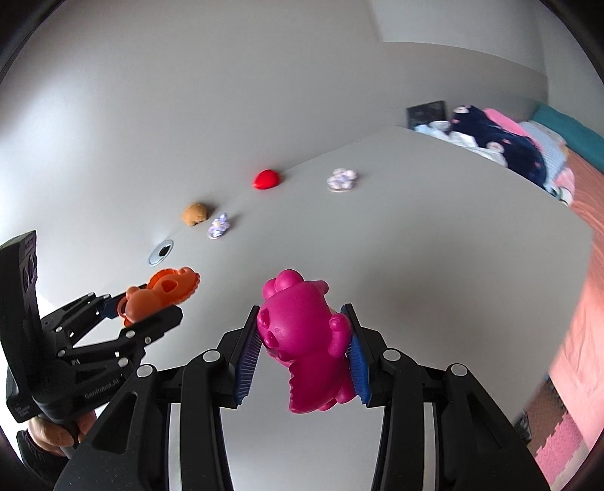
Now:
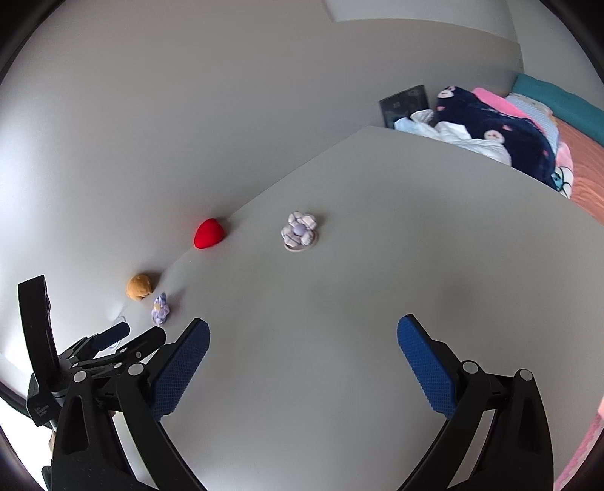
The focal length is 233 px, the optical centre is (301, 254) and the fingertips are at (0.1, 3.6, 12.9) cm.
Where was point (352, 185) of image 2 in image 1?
[381, 160]
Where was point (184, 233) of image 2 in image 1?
[245, 178]
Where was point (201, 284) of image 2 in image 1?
[260, 210]
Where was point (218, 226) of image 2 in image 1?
[275, 175]
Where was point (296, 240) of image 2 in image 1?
[339, 185]
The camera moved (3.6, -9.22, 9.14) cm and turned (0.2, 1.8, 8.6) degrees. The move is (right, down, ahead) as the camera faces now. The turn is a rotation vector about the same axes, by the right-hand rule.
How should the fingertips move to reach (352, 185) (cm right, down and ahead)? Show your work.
In image 1: (381, 160)
Lens distortion: too large to triangulate
Depth ≈ 27.5 cm
Right of the camera ≈ 6.3 cm
Down from the camera ≈ -8.5 cm
Offset = (right, down, depth) - fingertips = (6.3, -8.5, 27.5) - (0.1, 3.6, 12.9) = (6.2, -12.1, 14.6) cm
Between the fingers? no
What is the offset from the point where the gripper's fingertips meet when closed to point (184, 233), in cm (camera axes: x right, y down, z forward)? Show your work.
In image 1: (245, 178)
Lens distortion: too large to triangulate
Depth ≈ 31.4 cm
Right of the camera ≈ -17.4 cm
Down from the camera ≈ -3.0 cm
Offset = (right, down, depth) - fingertips = (-17.4, -3.0, 31.4) - (0.1, 3.6, 12.9) = (-17.5, -6.6, 18.5) cm
Between the fingers? no
